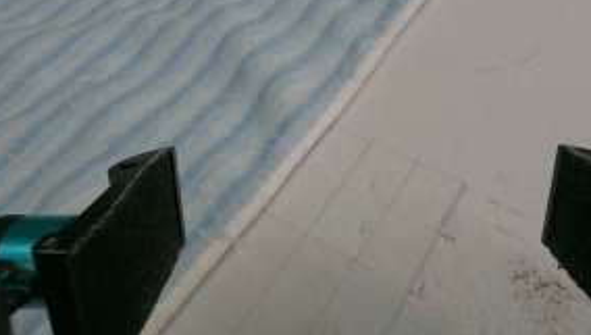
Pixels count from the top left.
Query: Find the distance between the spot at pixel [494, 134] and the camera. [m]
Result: ~0.177 meters
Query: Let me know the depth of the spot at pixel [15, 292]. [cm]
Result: ~6.6 centimeters
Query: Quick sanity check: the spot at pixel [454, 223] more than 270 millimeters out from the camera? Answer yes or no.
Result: no
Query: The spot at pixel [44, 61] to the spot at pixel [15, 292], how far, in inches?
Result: ~7.8 inches
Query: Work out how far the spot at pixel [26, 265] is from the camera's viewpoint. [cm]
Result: ~7.0 centimeters
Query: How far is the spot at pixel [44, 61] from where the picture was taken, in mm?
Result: ~231 millimeters
